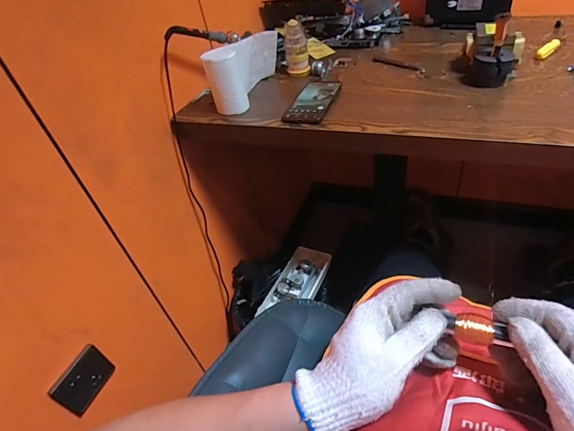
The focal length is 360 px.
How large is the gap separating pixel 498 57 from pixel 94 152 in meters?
0.669

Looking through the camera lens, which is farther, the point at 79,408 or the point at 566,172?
the point at 566,172

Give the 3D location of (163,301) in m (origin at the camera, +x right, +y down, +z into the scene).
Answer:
(-0.261, 0.185, 0.808)

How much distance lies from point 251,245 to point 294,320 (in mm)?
526

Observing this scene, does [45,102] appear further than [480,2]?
No

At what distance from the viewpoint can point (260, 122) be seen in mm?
653

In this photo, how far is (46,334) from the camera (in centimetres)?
59.6

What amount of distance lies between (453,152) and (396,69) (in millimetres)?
575

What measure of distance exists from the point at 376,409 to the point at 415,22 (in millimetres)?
980

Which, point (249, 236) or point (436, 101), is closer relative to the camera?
point (436, 101)

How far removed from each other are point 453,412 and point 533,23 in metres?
0.961

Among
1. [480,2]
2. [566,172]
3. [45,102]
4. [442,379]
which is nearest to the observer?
[442,379]

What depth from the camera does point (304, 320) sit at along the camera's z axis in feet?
1.922

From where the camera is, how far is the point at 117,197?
2.030 feet

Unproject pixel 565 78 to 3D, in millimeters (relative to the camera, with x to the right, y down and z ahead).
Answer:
(503, -247, 605)

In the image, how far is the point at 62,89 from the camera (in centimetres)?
48.4

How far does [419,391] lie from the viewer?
315 mm

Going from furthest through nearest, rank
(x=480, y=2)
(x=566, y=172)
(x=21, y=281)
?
1. (x=566, y=172)
2. (x=480, y=2)
3. (x=21, y=281)

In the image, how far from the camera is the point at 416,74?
2.306 ft

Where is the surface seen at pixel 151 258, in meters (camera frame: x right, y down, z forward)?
(-0.264, 0.084, 0.743)

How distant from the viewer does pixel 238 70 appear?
64.6 cm

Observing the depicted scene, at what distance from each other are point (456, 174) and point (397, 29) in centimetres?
57.4

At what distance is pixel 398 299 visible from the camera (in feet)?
1.017
